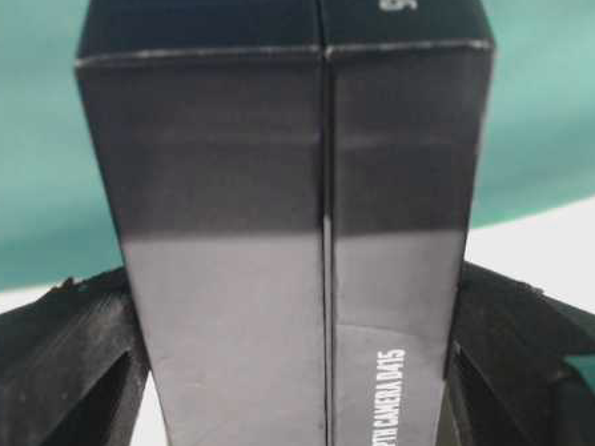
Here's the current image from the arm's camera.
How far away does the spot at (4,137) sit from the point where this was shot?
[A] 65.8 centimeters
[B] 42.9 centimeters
B
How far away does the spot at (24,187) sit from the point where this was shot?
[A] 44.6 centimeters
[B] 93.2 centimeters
A
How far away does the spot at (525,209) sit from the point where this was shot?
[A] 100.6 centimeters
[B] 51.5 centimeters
B
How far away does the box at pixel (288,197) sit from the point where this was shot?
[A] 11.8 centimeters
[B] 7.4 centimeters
A
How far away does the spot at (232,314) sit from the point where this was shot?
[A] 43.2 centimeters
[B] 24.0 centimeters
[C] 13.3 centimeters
C
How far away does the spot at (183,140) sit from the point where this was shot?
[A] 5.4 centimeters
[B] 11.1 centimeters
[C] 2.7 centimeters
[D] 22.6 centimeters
B
